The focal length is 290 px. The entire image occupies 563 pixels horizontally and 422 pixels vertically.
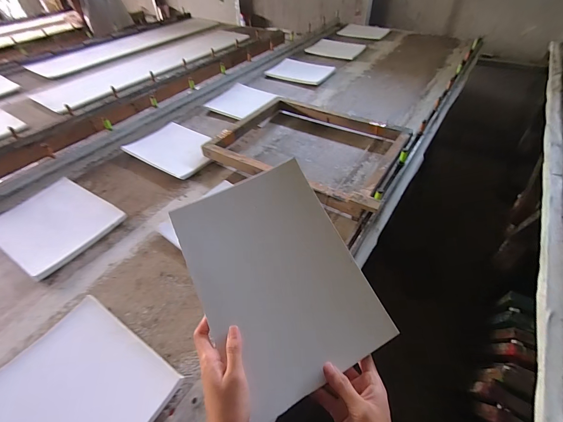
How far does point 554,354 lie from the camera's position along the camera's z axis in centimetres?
44.7

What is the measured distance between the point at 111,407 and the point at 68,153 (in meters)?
0.776

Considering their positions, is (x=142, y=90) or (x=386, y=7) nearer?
(x=142, y=90)

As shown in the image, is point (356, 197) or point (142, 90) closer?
point (356, 197)

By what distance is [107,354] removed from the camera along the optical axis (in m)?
0.472

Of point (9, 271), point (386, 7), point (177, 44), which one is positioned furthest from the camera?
point (386, 7)

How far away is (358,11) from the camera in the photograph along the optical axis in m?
2.105

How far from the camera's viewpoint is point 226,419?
277mm

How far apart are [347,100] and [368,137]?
11.33 inches

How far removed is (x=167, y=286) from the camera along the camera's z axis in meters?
0.577

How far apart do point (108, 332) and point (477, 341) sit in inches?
80.98

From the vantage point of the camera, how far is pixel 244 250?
1.273ft

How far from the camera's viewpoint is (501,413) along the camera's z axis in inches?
28.46

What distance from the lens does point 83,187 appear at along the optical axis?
0.796 meters

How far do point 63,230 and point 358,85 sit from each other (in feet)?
3.784

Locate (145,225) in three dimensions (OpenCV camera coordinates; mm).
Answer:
(-331, 34, 698)

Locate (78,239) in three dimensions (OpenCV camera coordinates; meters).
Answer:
(-0.463, 0.064, 0.655)

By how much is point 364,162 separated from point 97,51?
1952 mm

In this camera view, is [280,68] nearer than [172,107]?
No

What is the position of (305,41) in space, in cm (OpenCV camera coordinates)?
(13.7, -95.6, 162.2)

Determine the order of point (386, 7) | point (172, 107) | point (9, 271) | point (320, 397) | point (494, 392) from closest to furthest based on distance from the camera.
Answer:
point (320, 397)
point (9, 271)
point (494, 392)
point (172, 107)
point (386, 7)

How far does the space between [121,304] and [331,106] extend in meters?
0.946

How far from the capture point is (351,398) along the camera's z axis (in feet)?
0.973
